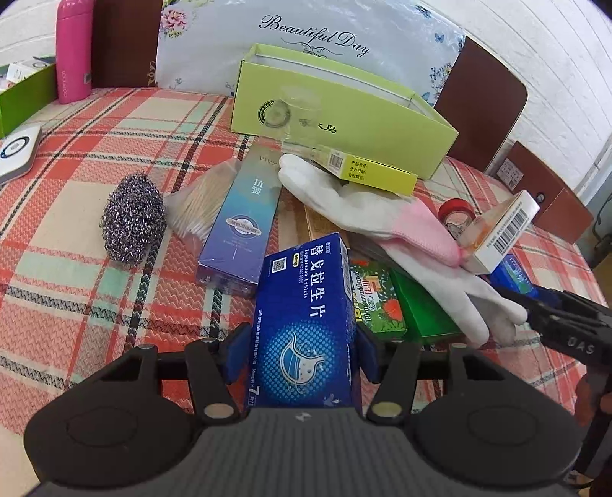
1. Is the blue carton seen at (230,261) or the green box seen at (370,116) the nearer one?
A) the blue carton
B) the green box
A) the blue carton
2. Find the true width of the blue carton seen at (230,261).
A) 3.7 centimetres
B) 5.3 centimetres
A) 3.7 centimetres
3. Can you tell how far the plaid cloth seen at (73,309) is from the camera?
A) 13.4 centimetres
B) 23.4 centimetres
A) 13.4 centimetres
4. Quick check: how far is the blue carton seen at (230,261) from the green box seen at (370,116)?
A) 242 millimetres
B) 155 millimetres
A) 242 millimetres
